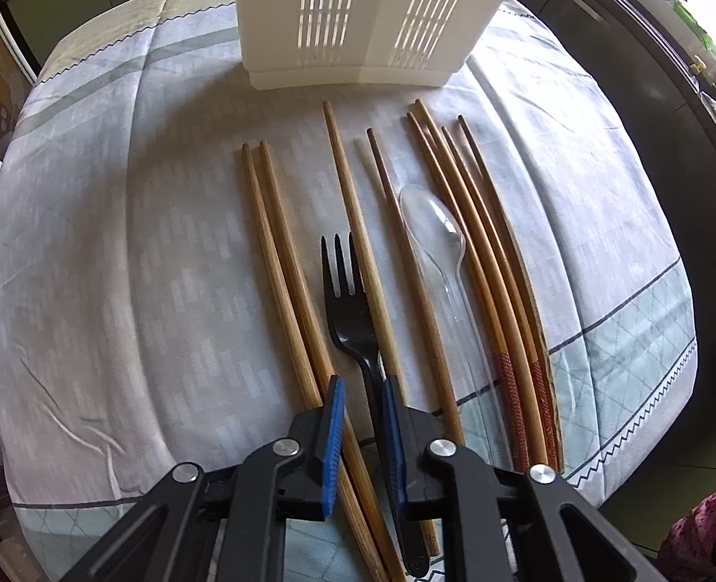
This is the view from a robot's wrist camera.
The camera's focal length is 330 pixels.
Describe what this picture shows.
A gripper with two jaws reaches over a cloth-covered table where wooden chopsticks, a black fork and a clear spoon are laid out in front of a white slotted container.
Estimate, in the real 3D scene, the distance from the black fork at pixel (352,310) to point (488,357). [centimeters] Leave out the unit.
7.3
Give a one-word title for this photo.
Utensils
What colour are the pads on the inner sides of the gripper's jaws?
Blue
